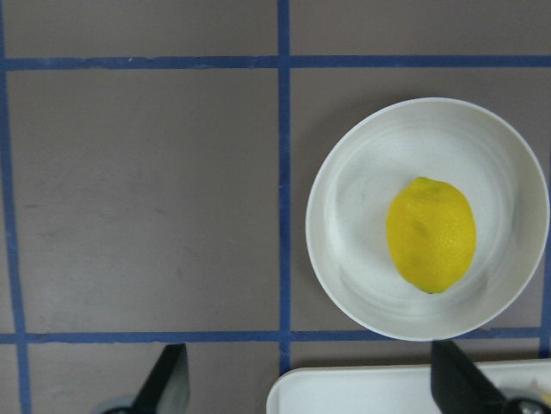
### Figure out whether the bowl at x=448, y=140 lies left or right of the hand.
right

### In the wrist view, how should the gripper be shifted to sit in line with the lemon, in meters? Leave out the unit. Use signs: + is right and down.
(0.098, -0.026)

### If we only count the gripper's forward direction, how far is the bowl from the fingertips, in meters? Leave out the unit.
0.189

### depth of the lemon
I need it in meters. Leave out the unit.
0.287

